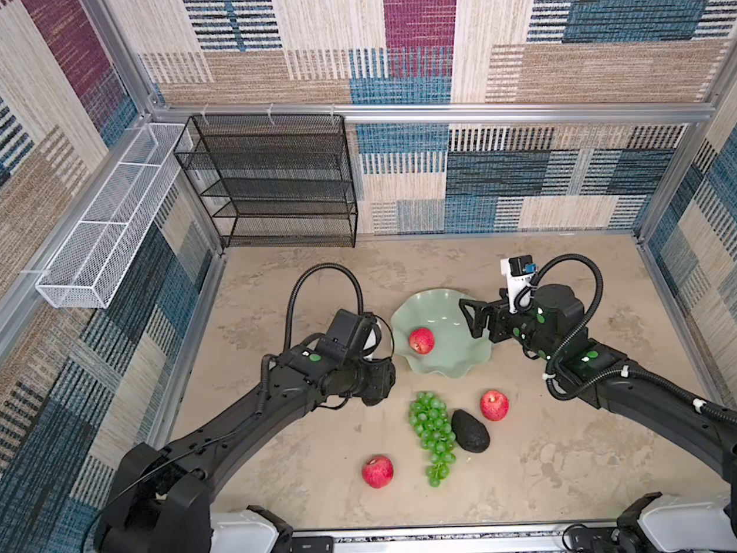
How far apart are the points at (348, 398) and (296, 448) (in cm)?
23.3
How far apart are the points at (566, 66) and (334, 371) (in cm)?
76.5
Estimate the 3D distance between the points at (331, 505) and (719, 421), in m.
0.636
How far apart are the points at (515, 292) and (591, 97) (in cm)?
52.7
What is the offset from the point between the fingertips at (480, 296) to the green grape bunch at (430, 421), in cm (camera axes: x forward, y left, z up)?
3.3, 9.2, -24.4
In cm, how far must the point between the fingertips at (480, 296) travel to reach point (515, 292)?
11.4
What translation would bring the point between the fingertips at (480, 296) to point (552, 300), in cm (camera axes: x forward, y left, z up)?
-19.8, -7.3, 0.1
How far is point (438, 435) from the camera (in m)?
0.848
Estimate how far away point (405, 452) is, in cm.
87.1
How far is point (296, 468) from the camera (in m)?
0.850
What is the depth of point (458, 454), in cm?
85.7
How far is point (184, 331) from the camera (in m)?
1.106
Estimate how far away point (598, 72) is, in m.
0.924
